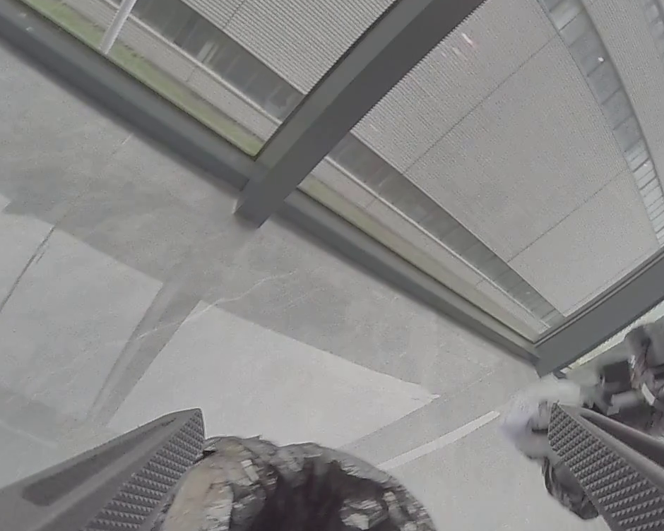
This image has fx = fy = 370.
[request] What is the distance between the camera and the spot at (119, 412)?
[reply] 38.5 cm
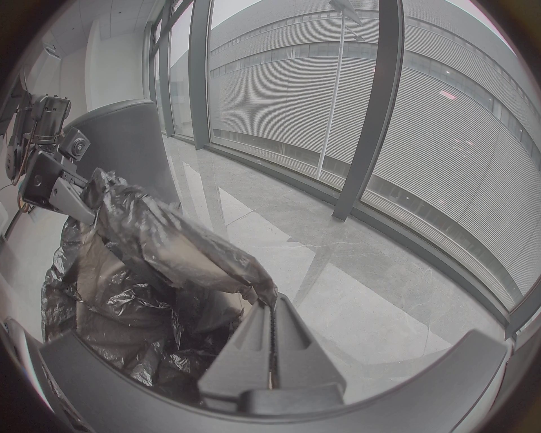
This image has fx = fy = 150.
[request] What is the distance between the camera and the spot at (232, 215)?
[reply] 58.9 cm
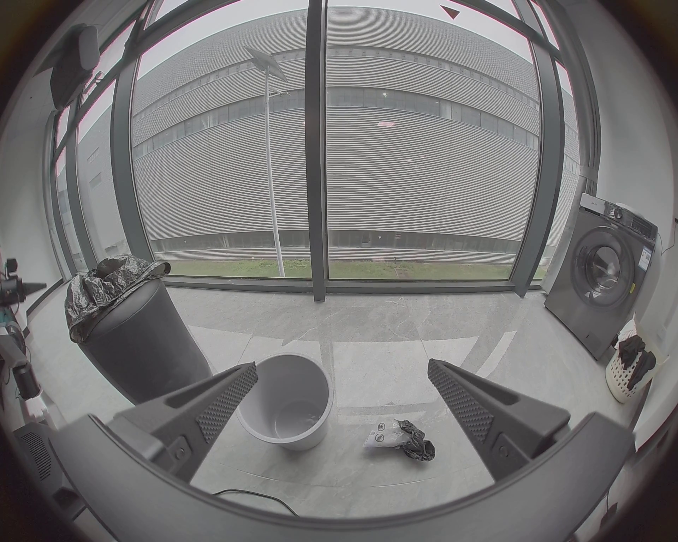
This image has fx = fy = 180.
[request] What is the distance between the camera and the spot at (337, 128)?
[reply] 43.6 cm
